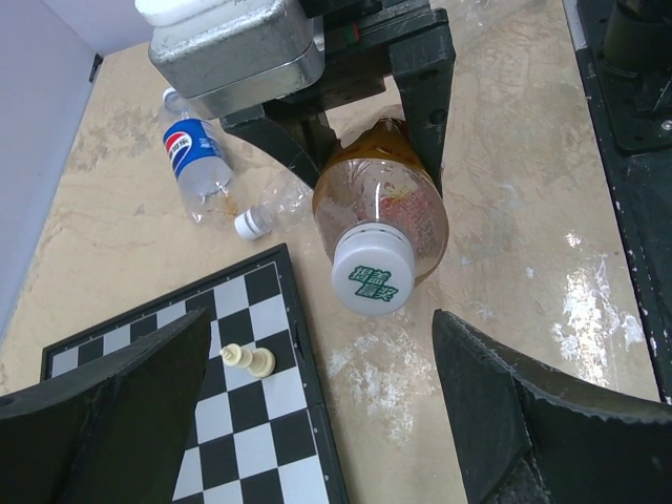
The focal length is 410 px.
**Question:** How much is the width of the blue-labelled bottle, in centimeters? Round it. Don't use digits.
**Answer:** six centimetres

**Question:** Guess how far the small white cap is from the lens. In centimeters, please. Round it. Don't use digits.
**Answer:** forty-two centimetres

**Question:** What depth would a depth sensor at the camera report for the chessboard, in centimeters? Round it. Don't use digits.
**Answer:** thirty-four centimetres

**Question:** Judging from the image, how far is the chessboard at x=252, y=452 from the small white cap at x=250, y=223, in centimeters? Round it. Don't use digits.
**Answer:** twenty-one centimetres

